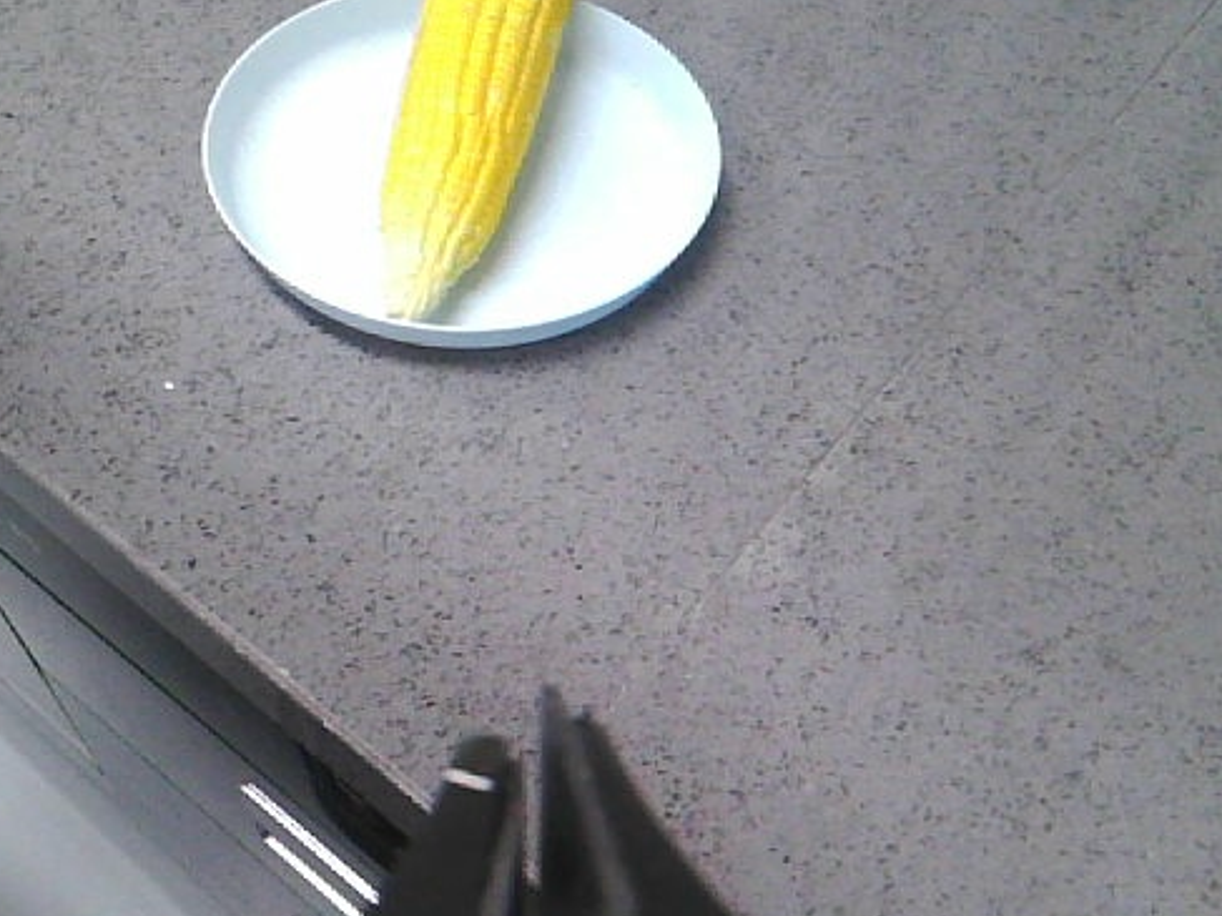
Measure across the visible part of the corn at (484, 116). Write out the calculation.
Actual size ≈ 4.6 cm
Opposite edges: (402, 95), (533, 129)
Apparent size = √((533 − 402)² + (129 − 95)²) = 135 px
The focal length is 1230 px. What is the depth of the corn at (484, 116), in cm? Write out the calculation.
Depth = focal length × actual size ÷ apparent size = 1230 × 4.6 ÷ 135 = 41.9 cm
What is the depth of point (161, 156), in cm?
45.7
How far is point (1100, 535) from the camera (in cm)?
38.4
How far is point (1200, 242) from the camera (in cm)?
45.9
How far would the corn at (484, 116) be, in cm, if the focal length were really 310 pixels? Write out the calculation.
Depth = focal length × actual size ÷ apparent size = 310 × 4.6 ÷ 135 = 10.6 cm
